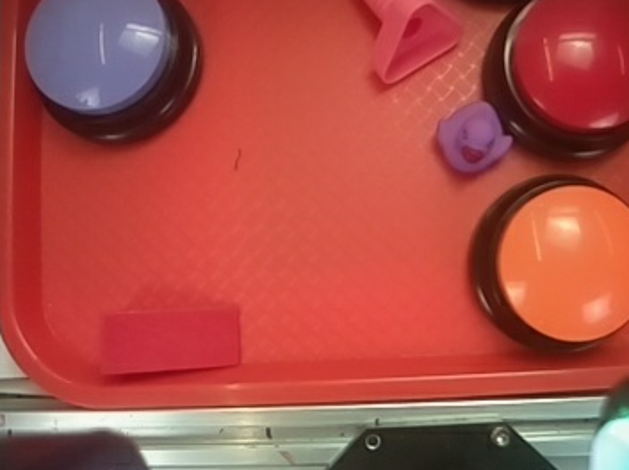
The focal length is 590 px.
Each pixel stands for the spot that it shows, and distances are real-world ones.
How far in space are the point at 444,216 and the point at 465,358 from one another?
0.07 m

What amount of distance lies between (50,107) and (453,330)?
0.23 metres

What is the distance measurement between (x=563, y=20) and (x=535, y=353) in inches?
6.31

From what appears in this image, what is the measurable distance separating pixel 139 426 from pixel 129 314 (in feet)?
0.18

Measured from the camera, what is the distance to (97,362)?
0.30 m

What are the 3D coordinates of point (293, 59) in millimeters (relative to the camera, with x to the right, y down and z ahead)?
(-11, -90, 308)

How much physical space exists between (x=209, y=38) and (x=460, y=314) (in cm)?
19.2

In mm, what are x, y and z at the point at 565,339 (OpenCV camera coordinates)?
(112, 47, 252)

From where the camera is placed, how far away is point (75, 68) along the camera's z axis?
290 mm

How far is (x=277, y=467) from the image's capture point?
0.28 m

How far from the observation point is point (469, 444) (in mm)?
260

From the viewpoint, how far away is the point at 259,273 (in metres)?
0.30

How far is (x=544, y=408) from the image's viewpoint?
0.27 metres

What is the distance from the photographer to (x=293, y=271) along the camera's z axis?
0.969 feet

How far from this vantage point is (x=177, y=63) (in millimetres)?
296

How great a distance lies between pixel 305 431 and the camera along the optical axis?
0.28 meters

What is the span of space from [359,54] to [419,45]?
32 mm

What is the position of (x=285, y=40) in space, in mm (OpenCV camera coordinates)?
(-15, -101, 310)
